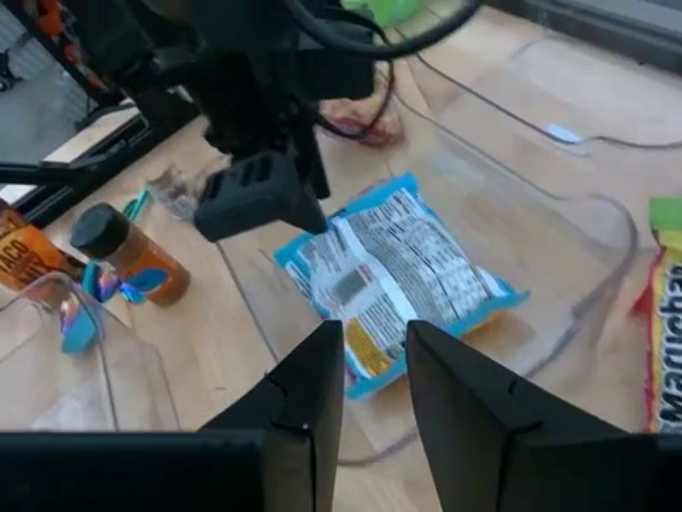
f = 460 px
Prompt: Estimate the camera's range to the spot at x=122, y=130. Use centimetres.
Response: approx. 62.7 centimetres

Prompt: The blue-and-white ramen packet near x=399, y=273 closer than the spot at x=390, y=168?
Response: yes

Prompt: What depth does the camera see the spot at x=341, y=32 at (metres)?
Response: approx. 0.243 metres

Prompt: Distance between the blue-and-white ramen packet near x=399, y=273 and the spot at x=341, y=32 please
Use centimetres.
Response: approx. 14.7 centimetres

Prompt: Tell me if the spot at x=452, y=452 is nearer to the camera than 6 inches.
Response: yes

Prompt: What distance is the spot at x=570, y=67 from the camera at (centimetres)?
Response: approx. 41.1 centimetres

